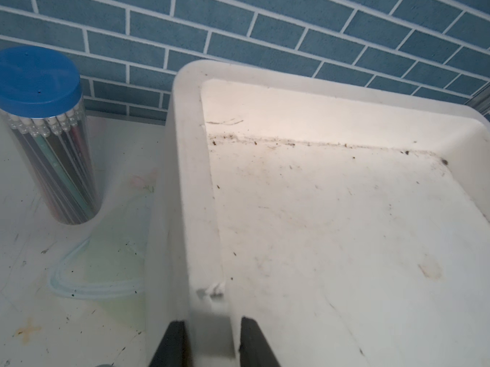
My fingers reach the blue lid once I move fourteen centimetres to the left, seven centimetres up and fifteen centimetres forward.
